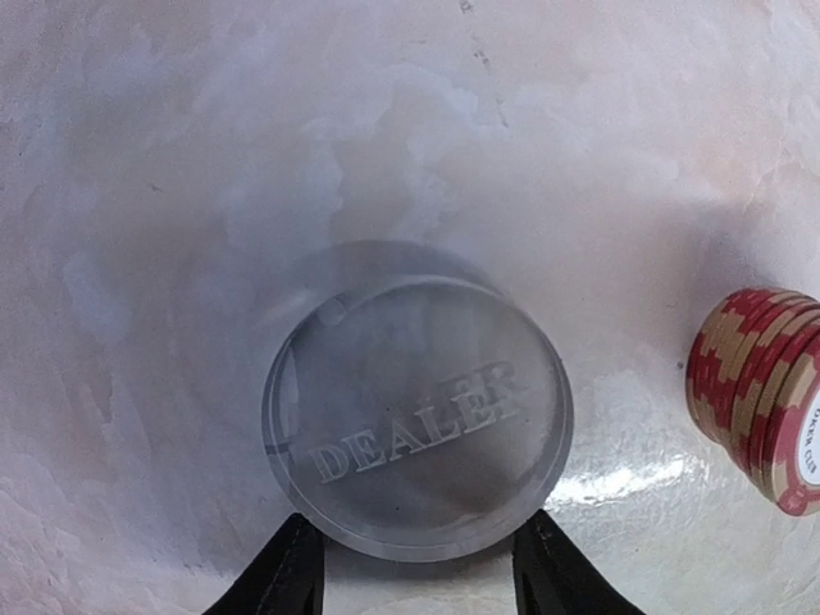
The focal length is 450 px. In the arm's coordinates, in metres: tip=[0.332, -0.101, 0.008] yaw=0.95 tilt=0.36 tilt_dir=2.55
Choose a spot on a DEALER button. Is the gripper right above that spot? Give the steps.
DEALER button: pixel (418, 429)
Where the gripper would land: (416, 532)
Error right in the picture ≈ 0.001 m
Error up in the picture ≈ 0.026 m
Picture right, in the arm's axes = (cos(yaw), sin(yaw)) = (cos(0.95), sin(0.95)) = (0.582, 0.813)
Picture up, in the arm's axes = (-sin(yaw), cos(yaw)) = (-0.813, 0.582)
Move = error right × picture right + error up × picture up = 0.001 × (0.582, 0.813) + 0.026 × (-0.813, 0.582) = (-0.021, 0.016) m
New position = tip + move = (0.332, -0.101) + (-0.021, 0.016) = (0.311, -0.085) m
Distance to move = √((-0.021)² + 0.016²) = 0.026 m
Lined up (within 0.02 m)? 0.026 ≥ 0.02, so no
